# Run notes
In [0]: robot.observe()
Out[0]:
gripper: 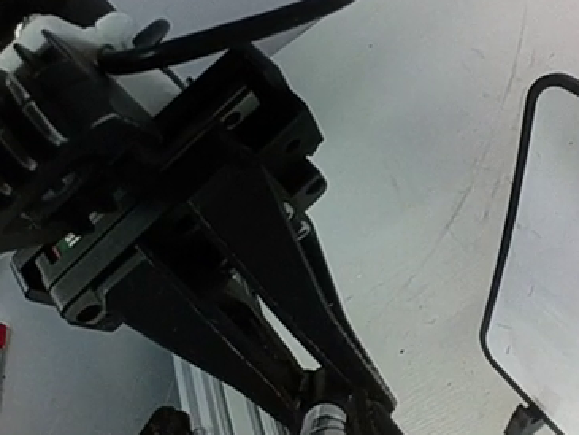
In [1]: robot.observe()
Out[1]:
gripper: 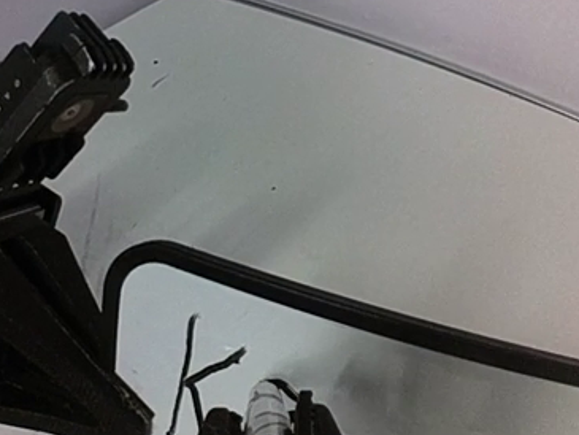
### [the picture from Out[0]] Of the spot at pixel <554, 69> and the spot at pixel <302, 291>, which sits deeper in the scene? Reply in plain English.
Of the spot at pixel <554, 69> and the spot at pixel <302, 291>, the one sitting further away is the spot at pixel <554, 69>.

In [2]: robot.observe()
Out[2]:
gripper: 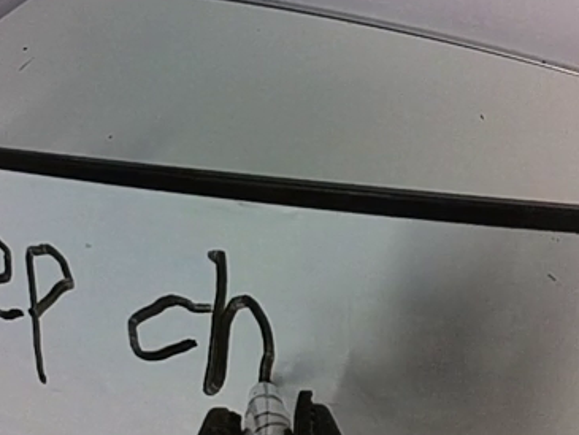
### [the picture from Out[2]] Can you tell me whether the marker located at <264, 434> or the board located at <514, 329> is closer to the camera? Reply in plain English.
When the marker located at <264, 434> and the board located at <514, 329> are compared by distance to the camera, the closer is the marker.

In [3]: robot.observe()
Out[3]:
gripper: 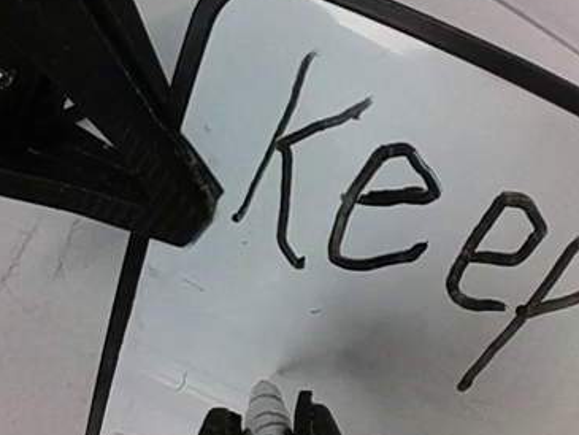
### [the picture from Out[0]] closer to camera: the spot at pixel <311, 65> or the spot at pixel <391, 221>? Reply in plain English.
Comparing the spot at pixel <311, 65> and the spot at pixel <391, 221>, the smaller distance from the camera belongs to the spot at pixel <391, 221>.

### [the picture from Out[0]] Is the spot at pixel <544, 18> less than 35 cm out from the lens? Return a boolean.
false

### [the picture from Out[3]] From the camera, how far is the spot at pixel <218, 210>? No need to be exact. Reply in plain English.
Seen from the camera, the spot at pixel <218, 210> lies at a depth of 14 cm.

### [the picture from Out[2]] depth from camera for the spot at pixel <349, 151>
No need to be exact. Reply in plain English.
The spot at pixel <349, 151> has a depth from the camera of 42 cm.

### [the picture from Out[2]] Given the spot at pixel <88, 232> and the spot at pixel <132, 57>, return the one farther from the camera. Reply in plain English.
Given the spot at pixel <88, 232> and the spot at pixel <132, 57>, the farther one from the lens is the spot at pixel <132, 57>.

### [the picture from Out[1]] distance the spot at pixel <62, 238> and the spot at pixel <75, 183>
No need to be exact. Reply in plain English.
The segment joining the spot at pixel <62, 238> and the spot at pixel <75, 183> has a length of 29 cm.

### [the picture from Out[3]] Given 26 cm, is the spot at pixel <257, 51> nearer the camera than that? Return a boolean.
true

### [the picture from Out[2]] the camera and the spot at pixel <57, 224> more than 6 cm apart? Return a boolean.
true

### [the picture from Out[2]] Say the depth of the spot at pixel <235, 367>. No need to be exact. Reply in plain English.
The camera sees the spot at pixel <235, 367> at a depth of 15 cm.

